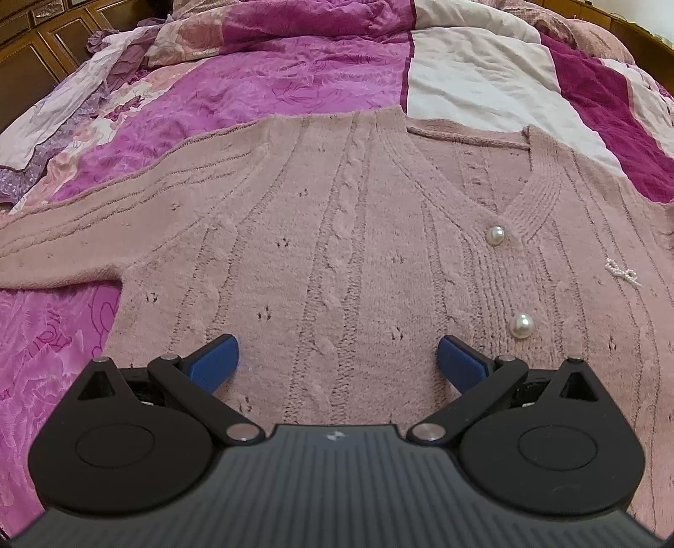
[INFO] true distance the patchwork quilt @ <274, 88> to the spot at <201, 41>: 36 cm
[INFO] range to the spot at <378, 504>: 4 cm
[INFO] the spot at <466, 363> z distance from camera: 11 cm
